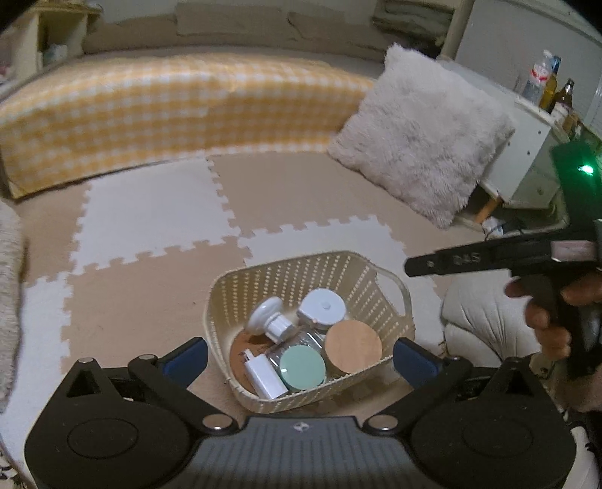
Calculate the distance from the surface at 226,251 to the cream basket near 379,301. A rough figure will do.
9 in
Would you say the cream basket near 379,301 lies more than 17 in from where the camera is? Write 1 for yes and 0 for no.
0
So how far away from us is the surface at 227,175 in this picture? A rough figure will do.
22 in
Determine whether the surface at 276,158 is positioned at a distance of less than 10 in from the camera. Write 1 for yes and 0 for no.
0
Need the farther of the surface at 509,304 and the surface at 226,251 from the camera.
the surface at 226,251
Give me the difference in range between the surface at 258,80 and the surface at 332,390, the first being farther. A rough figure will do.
9 in
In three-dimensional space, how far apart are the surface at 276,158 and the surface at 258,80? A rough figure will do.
8 in
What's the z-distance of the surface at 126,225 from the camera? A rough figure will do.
16 in
